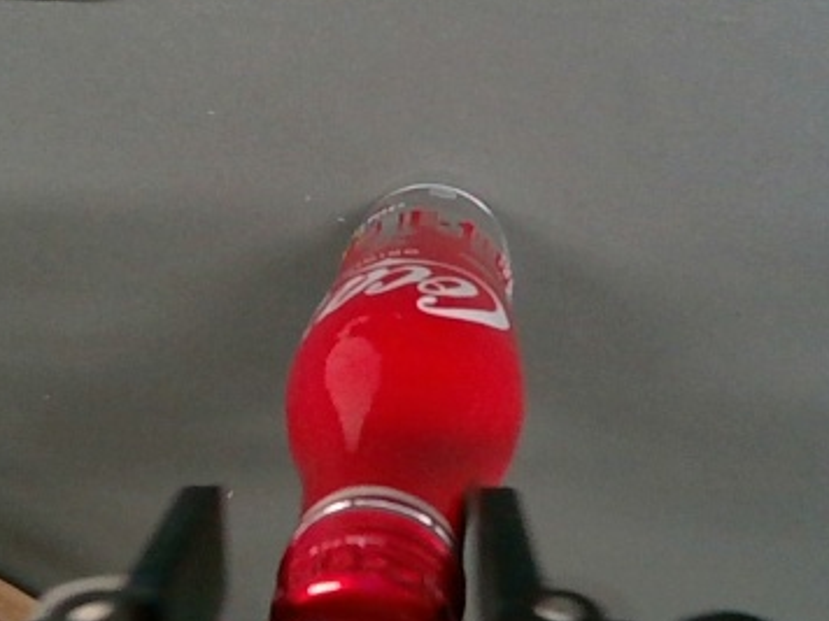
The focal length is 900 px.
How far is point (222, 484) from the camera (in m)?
0.322
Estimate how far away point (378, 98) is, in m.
0.283
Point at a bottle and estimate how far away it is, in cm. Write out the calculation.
Position in the image: (406, 377)
Endpoints: (287, 426), (488, 483)
Size in pixels = sqrt((488 - 287)**2 + (483 - 426)**2) = 209 px
Actual size ~ 4.1 cm
Distance = focal length * actual size / size in pixels = 900 * 4.1 / 209 = 17.7 cm
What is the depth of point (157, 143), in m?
0.291
